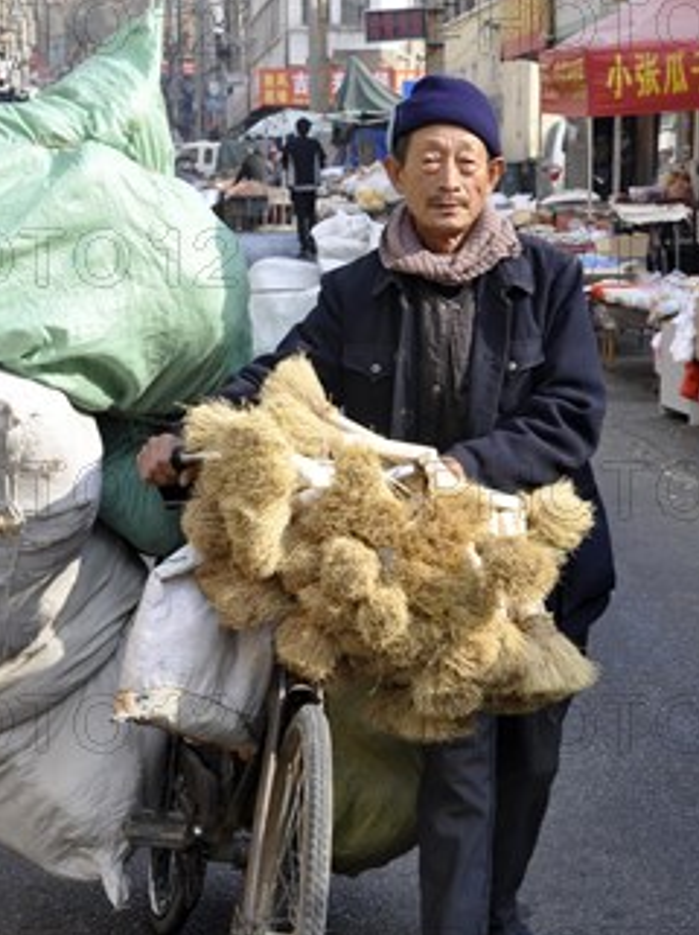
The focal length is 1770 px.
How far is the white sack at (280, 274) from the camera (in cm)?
434.8
